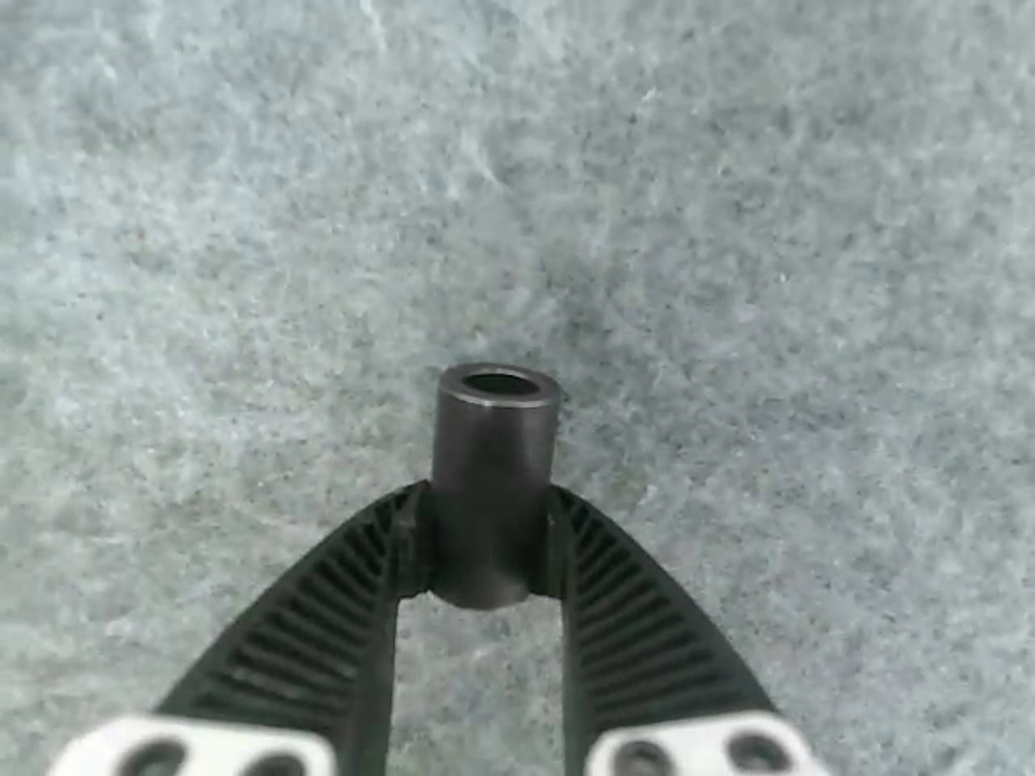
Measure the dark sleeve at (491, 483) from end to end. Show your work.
Actual size ≈ 4.0 cm
Endpoints: (481, 608), (501, 364)
Size in the image = √((501 - 481)² + (608 - 364)²) = 245 px
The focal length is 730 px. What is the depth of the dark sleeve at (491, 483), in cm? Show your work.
Depth = focal length × actual size / size in the image = 730 × 4.0 / 245 = 11.9 cm
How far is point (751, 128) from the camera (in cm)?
13.5
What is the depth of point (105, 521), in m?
0.139
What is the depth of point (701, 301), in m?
0.138
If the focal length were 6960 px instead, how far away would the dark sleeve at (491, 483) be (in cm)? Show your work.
Depth = focal length × actual size / size in the image = 6960 × 4.0 / 245 = 113.6 cm
